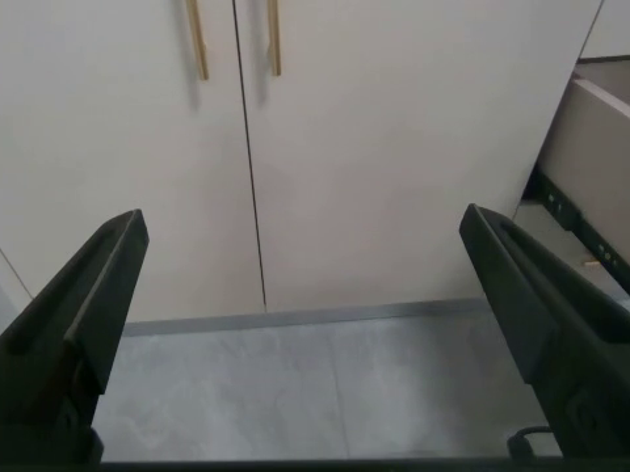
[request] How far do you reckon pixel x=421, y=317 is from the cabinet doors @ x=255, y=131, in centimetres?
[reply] 56.5cm
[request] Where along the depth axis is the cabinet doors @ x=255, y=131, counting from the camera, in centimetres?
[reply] 54.3cm
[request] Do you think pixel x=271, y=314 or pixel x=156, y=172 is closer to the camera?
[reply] pixel x=156, y=172
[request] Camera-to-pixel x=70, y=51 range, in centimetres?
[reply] 44.3cm
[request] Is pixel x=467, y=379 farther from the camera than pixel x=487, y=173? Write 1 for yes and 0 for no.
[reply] 1
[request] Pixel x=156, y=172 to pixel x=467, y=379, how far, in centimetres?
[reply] 66.4cm
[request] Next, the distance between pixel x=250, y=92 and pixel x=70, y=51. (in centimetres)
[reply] 20.0cm
